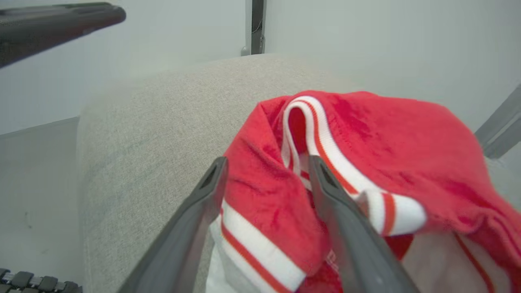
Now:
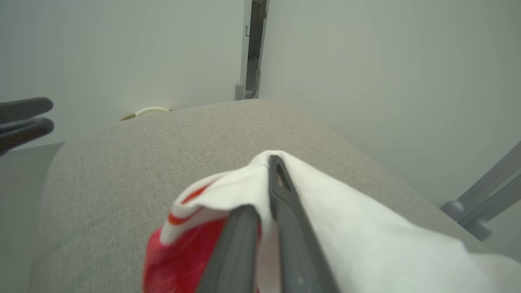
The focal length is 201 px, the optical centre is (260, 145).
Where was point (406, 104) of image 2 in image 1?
[418, 44]
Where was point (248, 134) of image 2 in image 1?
[262, 77]
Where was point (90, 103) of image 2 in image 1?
[103, 76]
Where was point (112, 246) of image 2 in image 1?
[153, 160]
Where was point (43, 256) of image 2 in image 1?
[90, 174]
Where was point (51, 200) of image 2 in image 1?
[88, 134]
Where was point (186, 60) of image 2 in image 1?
[190, 26]
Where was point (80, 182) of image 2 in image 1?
[113, 119]
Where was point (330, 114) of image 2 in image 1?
[340, 69]
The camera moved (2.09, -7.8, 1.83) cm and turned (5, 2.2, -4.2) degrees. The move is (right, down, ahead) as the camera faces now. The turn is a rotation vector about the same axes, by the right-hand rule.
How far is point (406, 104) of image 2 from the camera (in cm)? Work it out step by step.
In image 1: (418, 44)
Lens distortion: too large to triangulate
Depth by eye ≈ 52.6 cm
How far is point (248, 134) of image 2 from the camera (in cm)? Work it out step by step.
In image 1: (262, 77)
Lens distortion: small
Corrected for the turn = (262, 77) rotated by (-5, -2.2, 4.2) degrees = (259, 96)
Disparity in y = 96 − 134 = -38 px
Pixels from centre = 96 − 145 = -49 px
Depth = (focal length × move down − pixels from centre × move ahead) / disparity = (201 × (-7.8) − (-49) × 1.83) / (-38) = (-1567.8 − (-89.67)) / (-38) = -1478.13 / (-38) = 38.9 cm
